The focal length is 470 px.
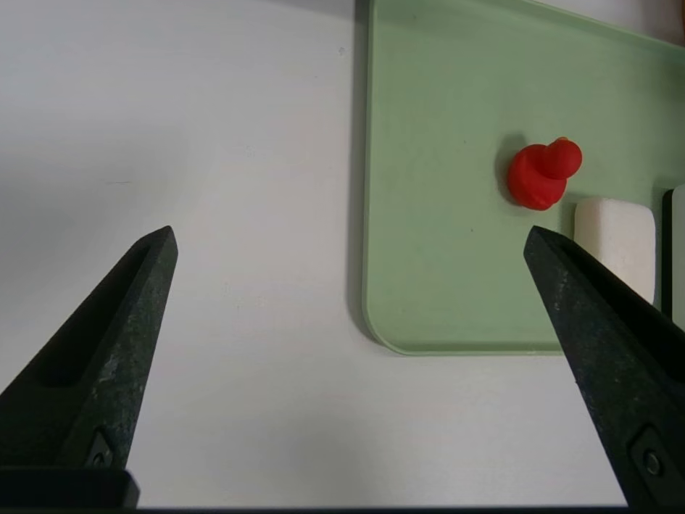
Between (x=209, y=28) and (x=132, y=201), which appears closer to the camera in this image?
(x=132, y=201)

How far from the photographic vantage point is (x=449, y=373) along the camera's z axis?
0.330 m

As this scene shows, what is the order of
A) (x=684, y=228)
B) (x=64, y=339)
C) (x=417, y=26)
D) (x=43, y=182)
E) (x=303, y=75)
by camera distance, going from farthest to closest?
(x=684, y=228)
(x=417, y=26)
(x=303, y=75)
(x=43, y=182)
(x=64, y=339)

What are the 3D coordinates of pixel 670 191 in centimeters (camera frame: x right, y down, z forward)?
(28.2, -5.7, 42.1)

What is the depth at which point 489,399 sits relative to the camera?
340mm

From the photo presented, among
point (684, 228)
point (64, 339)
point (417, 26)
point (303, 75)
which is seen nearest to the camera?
point (64, 339)

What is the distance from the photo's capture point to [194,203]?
0.891 feet

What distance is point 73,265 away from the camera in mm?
245

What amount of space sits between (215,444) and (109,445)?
20.7 centimetres

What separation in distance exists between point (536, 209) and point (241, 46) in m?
0.233

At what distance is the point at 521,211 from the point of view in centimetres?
35.9

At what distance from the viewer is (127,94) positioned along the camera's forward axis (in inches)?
10.30

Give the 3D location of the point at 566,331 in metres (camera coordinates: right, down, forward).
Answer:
(0.050, 0.017, 0.108)

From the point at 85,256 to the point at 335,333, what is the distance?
0.154 meters

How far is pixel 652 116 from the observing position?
0.422m

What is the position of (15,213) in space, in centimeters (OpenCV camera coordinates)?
(-17.5, -2.3, 23.6)

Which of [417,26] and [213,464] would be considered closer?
[213,464]

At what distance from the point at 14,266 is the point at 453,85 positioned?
0.306m

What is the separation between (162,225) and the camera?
264mm

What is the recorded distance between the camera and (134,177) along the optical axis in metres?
0.260

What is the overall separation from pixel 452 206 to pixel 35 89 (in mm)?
270

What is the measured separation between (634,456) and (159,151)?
25.9 centimetres

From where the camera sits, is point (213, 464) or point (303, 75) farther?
point (303, 75)
